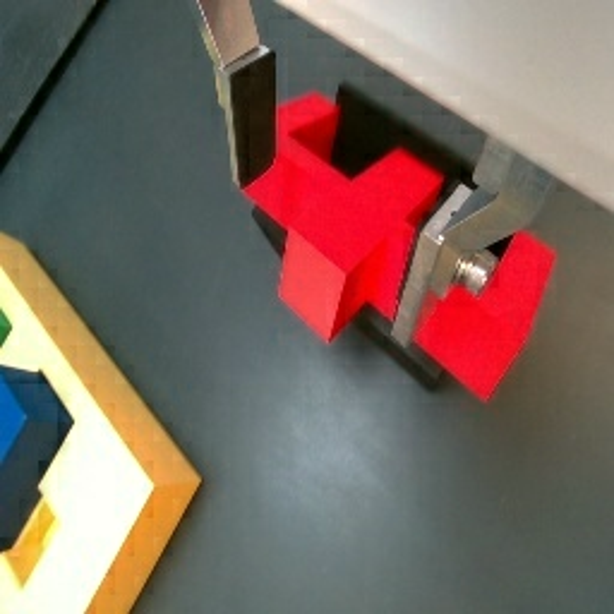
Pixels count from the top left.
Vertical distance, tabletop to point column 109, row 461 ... 5.3 centimetres
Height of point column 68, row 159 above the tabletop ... 0.0 centimetres
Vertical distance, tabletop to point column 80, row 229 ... 0.0 centimetres
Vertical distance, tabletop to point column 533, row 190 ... 13.8 centimetres
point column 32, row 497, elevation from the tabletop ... 5.0 centimetres
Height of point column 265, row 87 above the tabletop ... 10.7 centimetres
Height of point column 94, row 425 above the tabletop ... 5.3 centimetres
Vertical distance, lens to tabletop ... 23.0 centimetres
